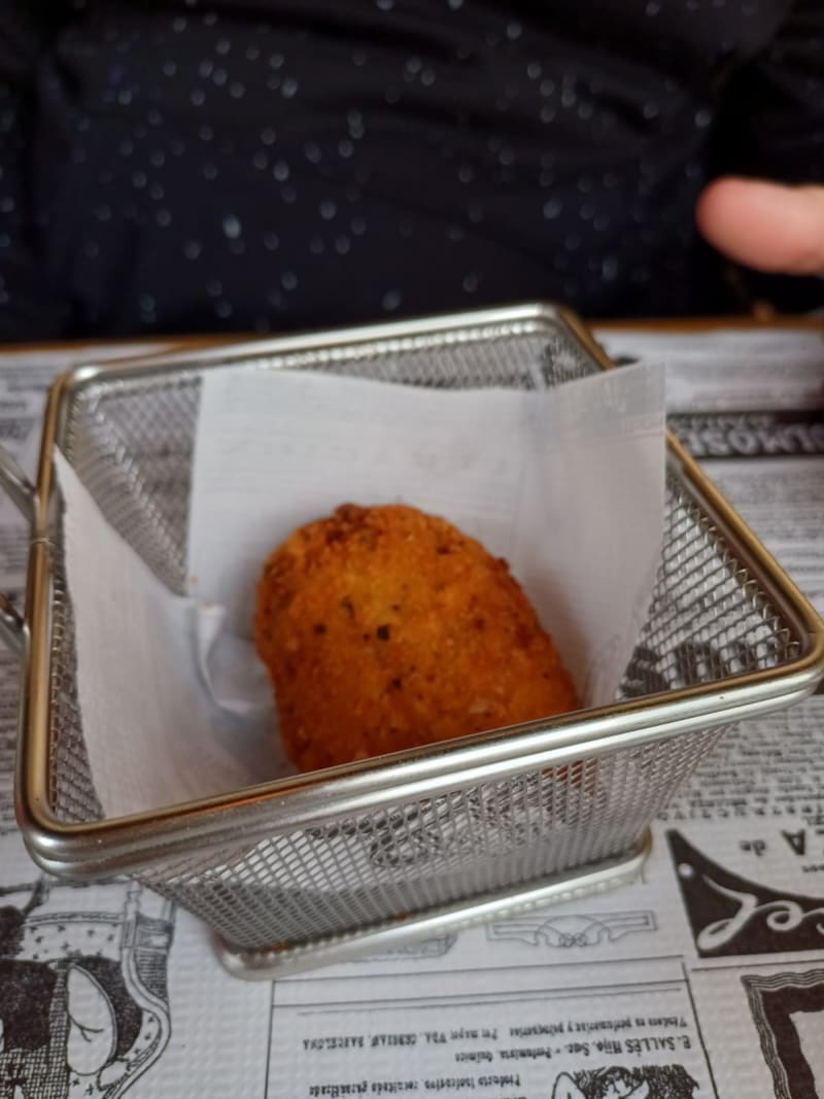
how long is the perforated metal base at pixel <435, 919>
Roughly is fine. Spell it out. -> Seven centimetres.
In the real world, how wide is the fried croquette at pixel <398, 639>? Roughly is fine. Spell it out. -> Five centimetres.
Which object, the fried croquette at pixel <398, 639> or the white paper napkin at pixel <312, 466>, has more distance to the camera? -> The white paper napkin.
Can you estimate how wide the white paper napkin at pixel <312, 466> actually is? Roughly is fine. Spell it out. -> Eleven centimetres.
